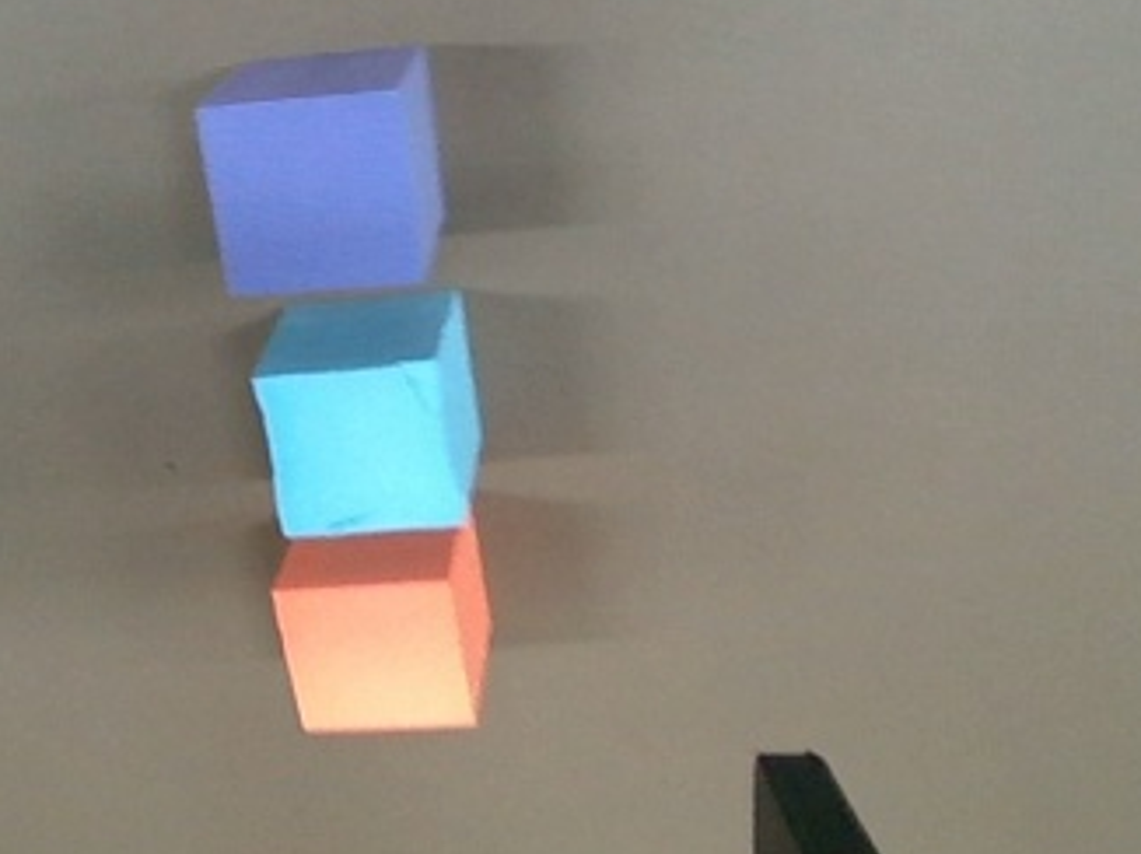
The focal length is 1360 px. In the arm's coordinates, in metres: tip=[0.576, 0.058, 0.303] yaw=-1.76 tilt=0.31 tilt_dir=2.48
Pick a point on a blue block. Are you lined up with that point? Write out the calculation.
Blue block: at (316, 141)
Going straight down, the gripper lands at: (537, 115)
Gap right in the picture ≈ -0.060 m
Gap up in the picture ≈ 0.008 m
Picture right, in the arm's axes = (cos(yaw), sin(yaw)) = (cos(-1.76), sin(-1.76)) = (-0.188, -0.982)
Picture up, in the arm's axes = (-sin(yaw), cos(yaw)) = (0.982, -0.188)
Move = gap right · picture right + gap up · picture up = -0.060 · (-0.188, -0.982) + 0.008 · (0.982, -0.188) = (0.019, 0.057) m
New position = tip + move = (0.576, 0.058) + (0.019, 0.057) = (0.595, 0.115) m
Length of the move = √(0.019² + 0.057²) = 0.060 m
Lined up (within 0.02 m)? 0.060 ≥ 0.02, so no
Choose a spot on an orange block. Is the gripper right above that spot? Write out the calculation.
Orange block: at (386, 614)
Going straight down, the gripper lands at: (537, 115)
Gap right in the picture ≈ -0.044 m
Gap up in the picture ≈ -0.158 m
Picture right, in the arm's axes = (cos(yaw), sin(yaw)) = (cos(-1.76), sin(-1.76)) = (-0.188, -0.982)
Picture up, in the arm's axes = (-sin(yaw), cos(yaw)) = (0.982, -0.188)
Move = gap right · picture right + gap up · picture up = -0.044 · (-0.188, -0.982) + (-0.158) · (0.982, -0.188) = (-0.147, 0.073) m
New position = tip + move = (0.576, 0.058) + (-0.147, 0.073) = (0.429, 0.131) m
Length of the move = √((-0.147)² + 0.073²) = 0.164 m
Lined up (within 0.02 m)? 0.164 ≥ 0.02, so no
